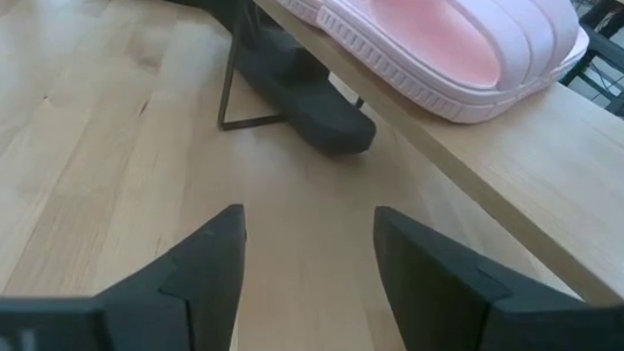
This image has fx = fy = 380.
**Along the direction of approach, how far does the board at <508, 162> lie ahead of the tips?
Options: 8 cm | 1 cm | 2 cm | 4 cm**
8 cm

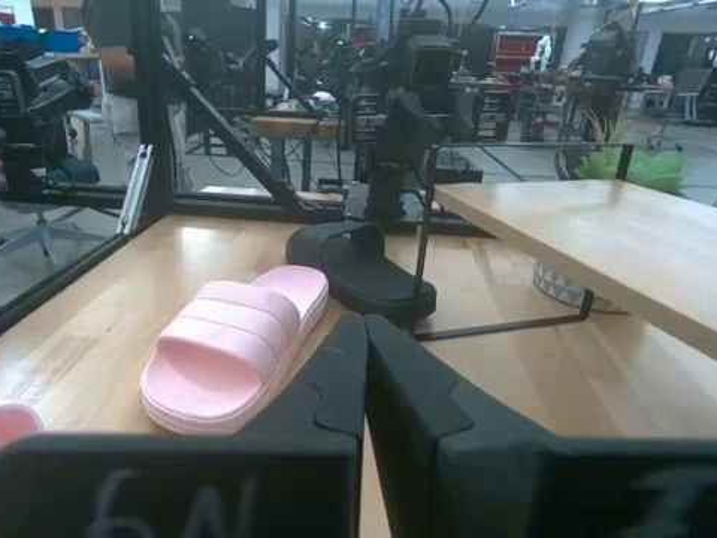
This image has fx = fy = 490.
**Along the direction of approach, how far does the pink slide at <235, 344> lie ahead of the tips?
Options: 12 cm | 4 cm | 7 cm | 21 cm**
21 cm

